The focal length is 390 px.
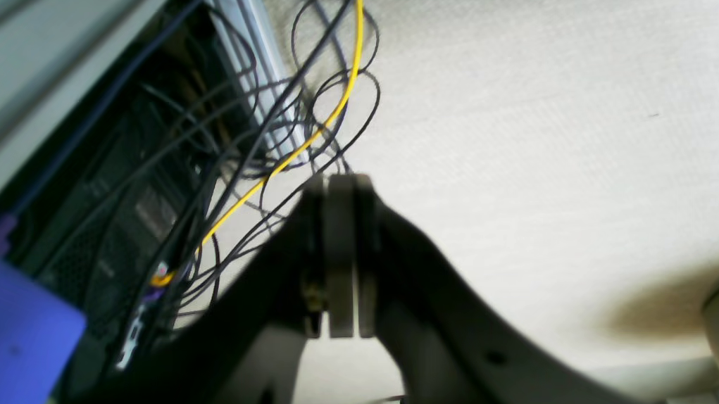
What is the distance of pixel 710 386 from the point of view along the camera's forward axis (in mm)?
1481

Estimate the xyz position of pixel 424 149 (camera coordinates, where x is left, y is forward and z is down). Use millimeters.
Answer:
(-117, 710, -94)

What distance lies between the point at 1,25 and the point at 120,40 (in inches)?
2.68

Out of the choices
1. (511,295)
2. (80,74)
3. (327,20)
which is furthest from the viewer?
(511,295)

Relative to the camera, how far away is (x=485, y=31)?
1.925 ft

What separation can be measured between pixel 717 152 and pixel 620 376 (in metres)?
0.992

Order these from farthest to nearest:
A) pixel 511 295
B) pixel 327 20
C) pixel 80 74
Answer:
pixel 511 295 → pixel 327 20 → pixel 80 74

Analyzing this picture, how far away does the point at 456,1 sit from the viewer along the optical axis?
1.831ft

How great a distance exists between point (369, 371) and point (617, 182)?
880mm

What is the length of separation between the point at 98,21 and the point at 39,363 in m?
0.182

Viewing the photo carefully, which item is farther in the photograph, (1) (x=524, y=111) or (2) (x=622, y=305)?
(2) (x=622, y=305)

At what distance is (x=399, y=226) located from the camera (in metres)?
0.097

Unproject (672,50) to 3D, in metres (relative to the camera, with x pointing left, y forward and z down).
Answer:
(-0.485, 0.616, -0.234)

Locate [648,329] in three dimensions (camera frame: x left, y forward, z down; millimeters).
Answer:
(-875, 1163, 387)

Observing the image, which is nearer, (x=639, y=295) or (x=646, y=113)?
(x=646, y=113)

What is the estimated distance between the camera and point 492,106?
664mm

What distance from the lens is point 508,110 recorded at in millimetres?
669

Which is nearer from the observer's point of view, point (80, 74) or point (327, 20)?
point (80, 74)

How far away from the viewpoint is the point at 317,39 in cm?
58.6

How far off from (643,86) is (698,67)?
82 millimetres

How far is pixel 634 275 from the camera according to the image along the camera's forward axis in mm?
982

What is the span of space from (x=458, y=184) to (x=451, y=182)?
0.055 ft

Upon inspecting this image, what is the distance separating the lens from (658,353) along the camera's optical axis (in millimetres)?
1271
